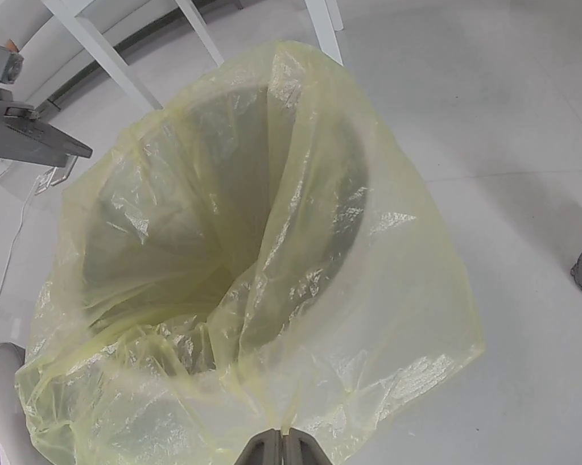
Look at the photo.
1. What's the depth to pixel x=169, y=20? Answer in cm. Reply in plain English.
The image puts pixel x=169, y=20 at a depth of 135 centimeters.
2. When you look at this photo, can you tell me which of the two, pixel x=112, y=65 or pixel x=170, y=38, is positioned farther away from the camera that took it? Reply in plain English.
Of pixel x=112, y=65 and pixel x=170, y=38, the more distant from the viewpoint is pixel x=170, y=38.
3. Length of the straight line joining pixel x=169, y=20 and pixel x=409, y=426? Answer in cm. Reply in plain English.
Measured point to point, pixel x=169, y=20 and pixel x=409, y=426 are 189 centimeters apart.
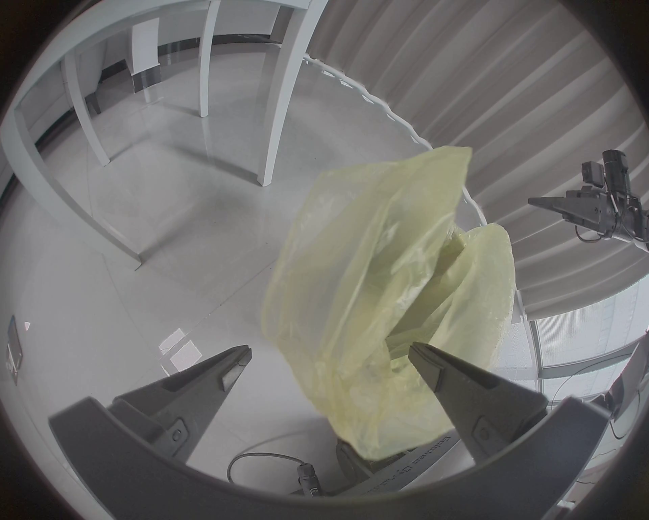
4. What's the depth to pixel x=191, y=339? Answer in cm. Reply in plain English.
The image puts pixel x=191, y=339 at a depth of 25 centimeters.
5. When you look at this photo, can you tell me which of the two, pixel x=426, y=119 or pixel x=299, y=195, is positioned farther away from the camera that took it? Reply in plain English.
Of pixel x=426, y=119 and pixel x=299, y=195, the more distant from the viewpoint is pixel x=426, y=119.
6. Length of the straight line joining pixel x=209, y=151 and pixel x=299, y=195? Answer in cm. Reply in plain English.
Measured point to point, pixel x=209, y=151 and pixel x=299, y=195 are 28 centimeters apart.
